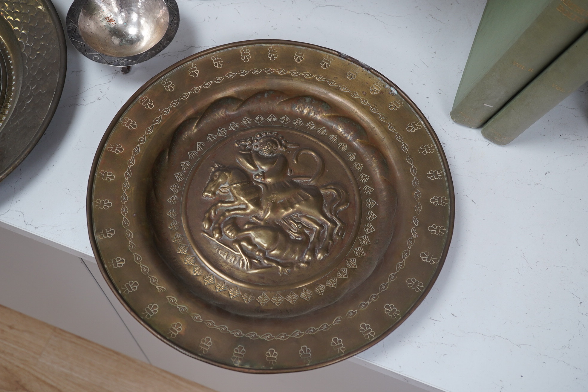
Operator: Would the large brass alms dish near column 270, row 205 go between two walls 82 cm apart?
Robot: yes
